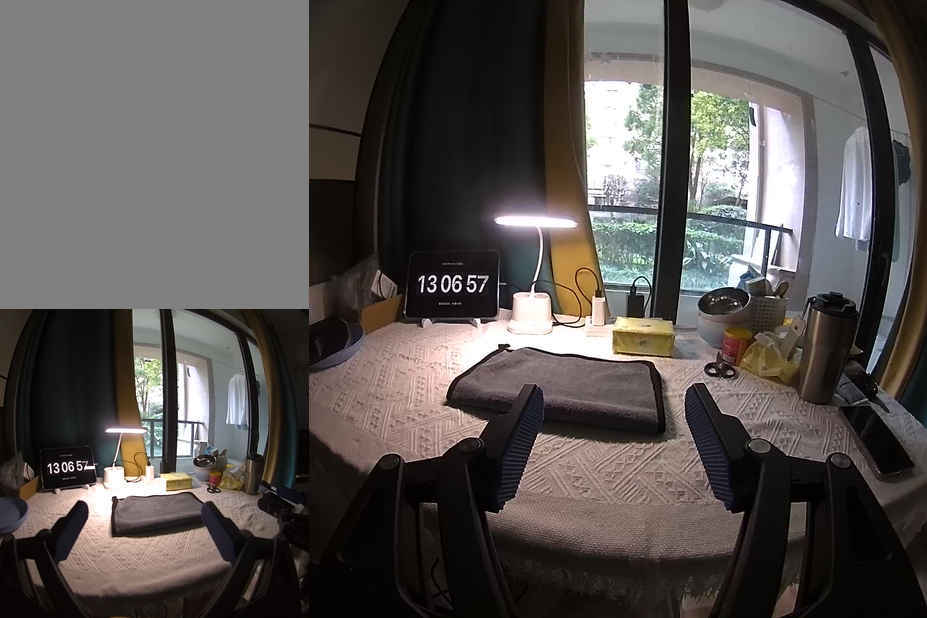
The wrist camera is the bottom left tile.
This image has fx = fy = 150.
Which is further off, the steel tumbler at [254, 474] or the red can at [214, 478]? The red can
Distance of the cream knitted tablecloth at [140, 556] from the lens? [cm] 26.1 centimeters
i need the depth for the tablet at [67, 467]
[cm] 55.0 centimeters
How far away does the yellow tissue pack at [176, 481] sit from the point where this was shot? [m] 0.601 meters
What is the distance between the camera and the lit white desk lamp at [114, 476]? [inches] 24.8 inches
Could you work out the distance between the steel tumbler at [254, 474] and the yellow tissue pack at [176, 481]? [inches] 13.3 inches
